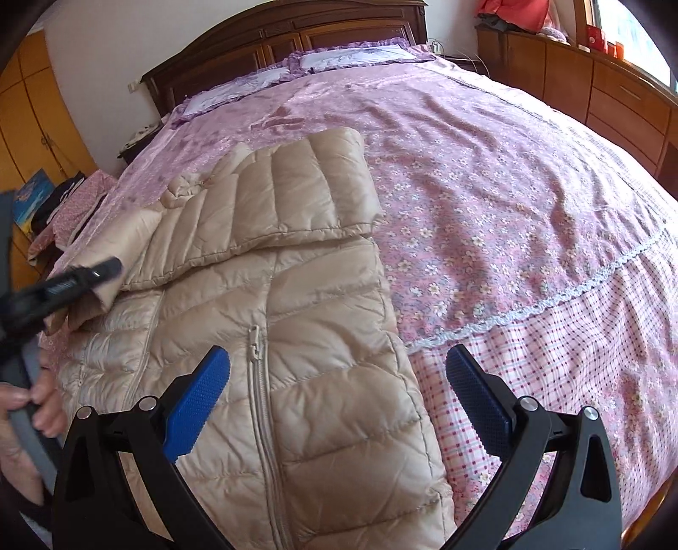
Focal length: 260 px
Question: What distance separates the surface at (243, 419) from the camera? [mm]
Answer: 132 mm.

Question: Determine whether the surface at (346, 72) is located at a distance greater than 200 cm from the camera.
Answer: No.

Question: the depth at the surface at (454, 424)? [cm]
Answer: 12.1 cm.

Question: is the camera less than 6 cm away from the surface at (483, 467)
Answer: No.

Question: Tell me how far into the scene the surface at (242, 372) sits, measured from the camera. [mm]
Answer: 152 mm.

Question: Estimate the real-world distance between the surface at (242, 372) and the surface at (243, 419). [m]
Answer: 0.032 m.

